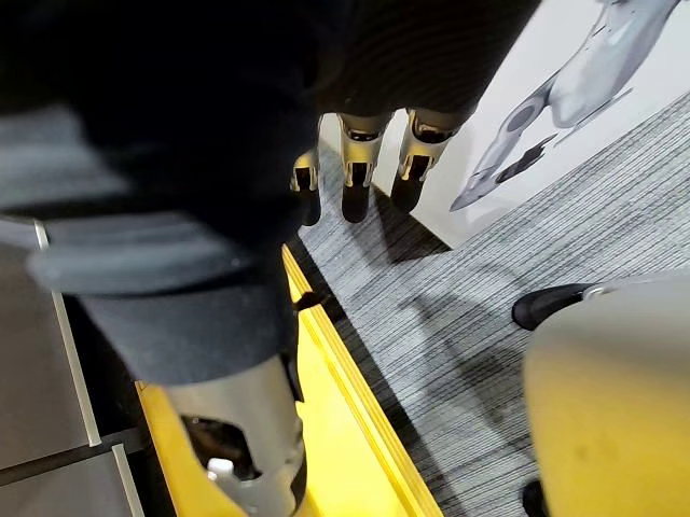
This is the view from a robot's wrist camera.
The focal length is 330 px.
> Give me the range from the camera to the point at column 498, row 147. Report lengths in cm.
About 25.9 centimeters.
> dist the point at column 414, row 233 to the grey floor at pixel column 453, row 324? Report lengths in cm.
Roughly 15.9 centimeters.
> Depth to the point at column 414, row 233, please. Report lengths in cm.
The camera is 53.5 centimeters from the point at column 414, row 233.
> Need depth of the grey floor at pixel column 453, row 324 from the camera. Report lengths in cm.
51.0 centimeters, roughly.
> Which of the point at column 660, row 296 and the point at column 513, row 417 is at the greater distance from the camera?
The point at column 513, row 417 is deeper.
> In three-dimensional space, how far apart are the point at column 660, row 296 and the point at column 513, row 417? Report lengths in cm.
Best guess: 37.9 centimeters.
